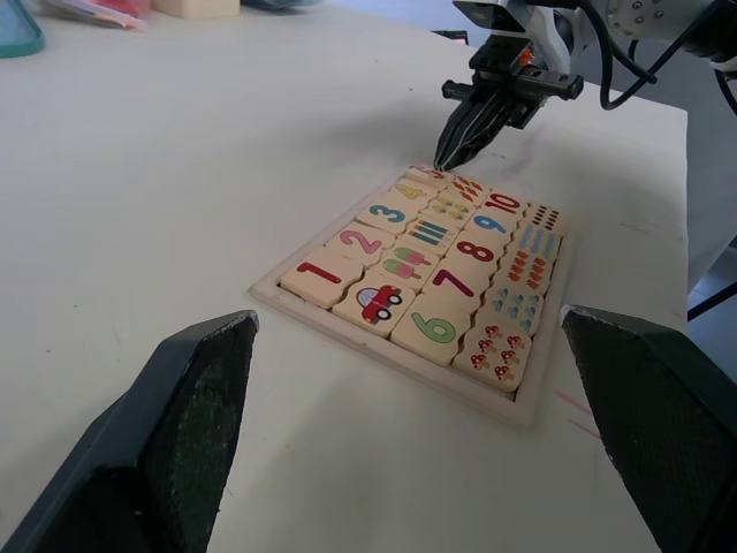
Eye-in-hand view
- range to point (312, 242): 24 cm
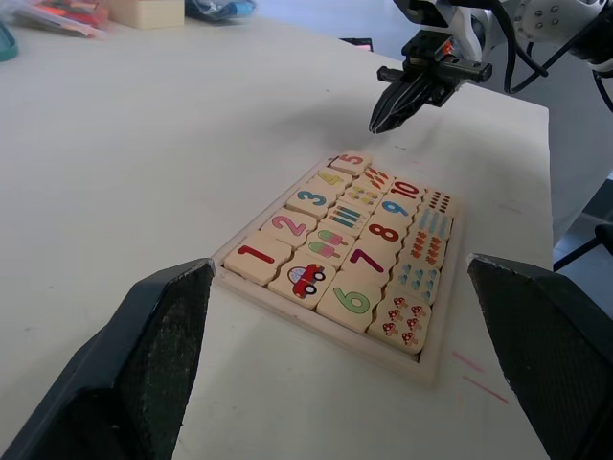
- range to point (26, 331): 15 cm
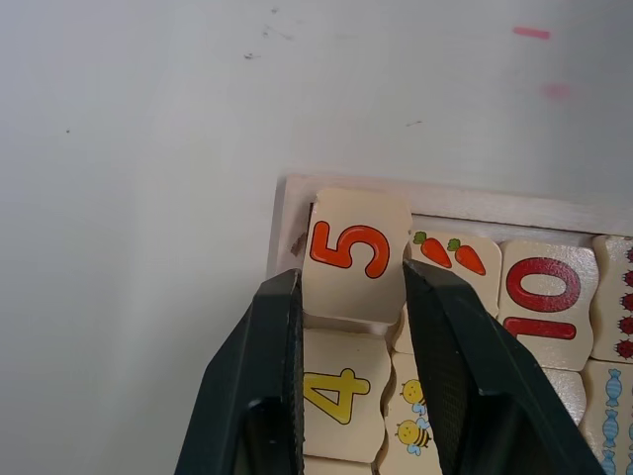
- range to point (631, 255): 11 cm
